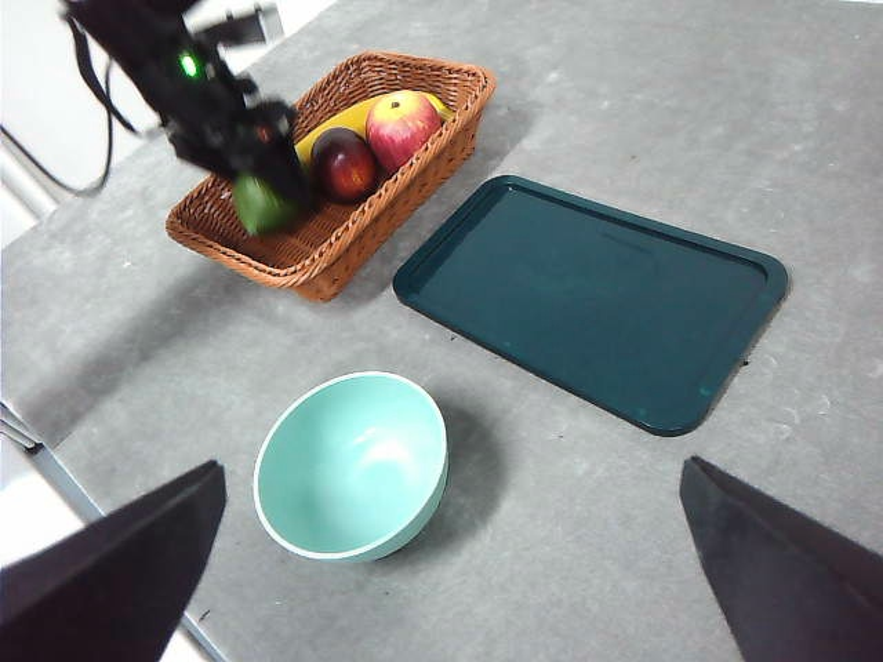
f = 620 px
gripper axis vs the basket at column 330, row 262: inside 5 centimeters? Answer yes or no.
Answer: No
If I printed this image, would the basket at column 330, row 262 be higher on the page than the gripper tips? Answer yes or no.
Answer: Yes
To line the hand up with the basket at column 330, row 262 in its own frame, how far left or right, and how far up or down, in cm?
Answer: Left 9.5 centimeters; down 5.5 centimeters
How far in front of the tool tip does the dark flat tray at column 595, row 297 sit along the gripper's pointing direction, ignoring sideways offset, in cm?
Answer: 33.7 centimeters
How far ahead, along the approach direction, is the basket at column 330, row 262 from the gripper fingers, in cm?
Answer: 36.7 centimeters
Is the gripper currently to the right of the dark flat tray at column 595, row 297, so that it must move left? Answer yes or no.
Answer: No
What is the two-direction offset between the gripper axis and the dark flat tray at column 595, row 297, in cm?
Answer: Right 10.6 centimeters; down 7.4 centimeters
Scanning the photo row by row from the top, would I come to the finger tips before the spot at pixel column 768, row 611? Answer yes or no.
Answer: Yes
